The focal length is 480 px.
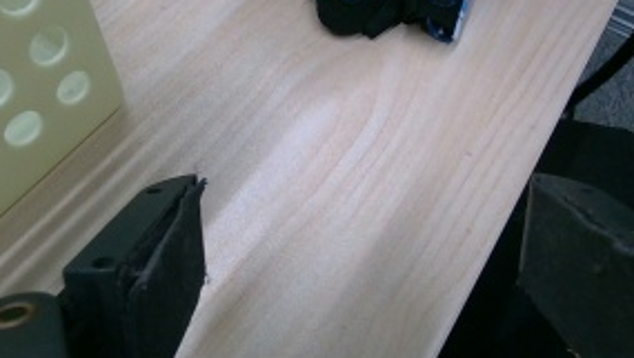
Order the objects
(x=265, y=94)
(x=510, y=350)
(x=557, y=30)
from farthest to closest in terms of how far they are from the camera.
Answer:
(x=510, y=350)
(x=557, y=30)
(x=265, y=94)

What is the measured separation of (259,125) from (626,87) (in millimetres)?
1145

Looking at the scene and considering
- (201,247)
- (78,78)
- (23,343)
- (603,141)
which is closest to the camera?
(23,343)

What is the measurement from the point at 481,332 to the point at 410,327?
13.5cm

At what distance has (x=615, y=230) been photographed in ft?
0.24

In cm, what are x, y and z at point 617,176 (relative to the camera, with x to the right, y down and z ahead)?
(16.8, -0.1, 26.6)

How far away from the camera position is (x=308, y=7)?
16.7 cm

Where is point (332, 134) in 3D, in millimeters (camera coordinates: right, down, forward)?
(5, -13, 144)

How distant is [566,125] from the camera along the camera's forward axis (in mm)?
286

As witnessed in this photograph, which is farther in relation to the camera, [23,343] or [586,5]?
[586,5]

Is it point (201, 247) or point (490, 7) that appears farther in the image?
point (490, 7)

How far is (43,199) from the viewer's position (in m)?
0.13

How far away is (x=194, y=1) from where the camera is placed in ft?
0.54

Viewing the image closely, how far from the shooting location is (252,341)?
0.12 metres

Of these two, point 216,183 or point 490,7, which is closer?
point 216,183

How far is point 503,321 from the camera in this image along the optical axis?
0.761ft

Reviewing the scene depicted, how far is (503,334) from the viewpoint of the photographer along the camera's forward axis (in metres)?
0.23

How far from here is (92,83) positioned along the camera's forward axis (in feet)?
0.41

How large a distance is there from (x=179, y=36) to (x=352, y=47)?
5.7 centimetres

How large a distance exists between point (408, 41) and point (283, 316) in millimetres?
100

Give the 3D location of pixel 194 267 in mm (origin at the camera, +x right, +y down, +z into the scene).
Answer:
(-23, 17, 92)

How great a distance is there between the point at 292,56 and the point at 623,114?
107.4 cm

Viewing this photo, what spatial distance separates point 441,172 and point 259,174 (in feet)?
0.17
